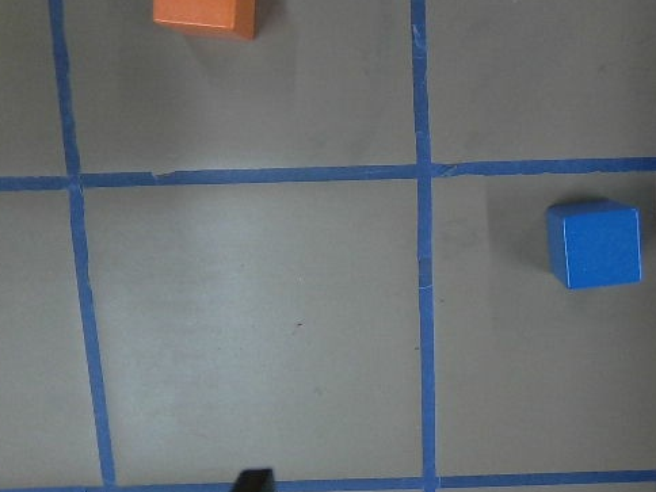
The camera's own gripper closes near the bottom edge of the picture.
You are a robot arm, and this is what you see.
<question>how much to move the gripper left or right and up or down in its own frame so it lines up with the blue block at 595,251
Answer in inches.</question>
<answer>right 4.0 inches, up 1.2 inches</answer>
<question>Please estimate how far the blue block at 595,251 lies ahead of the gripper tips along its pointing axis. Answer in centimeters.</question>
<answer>24.7 centimeters</answer>
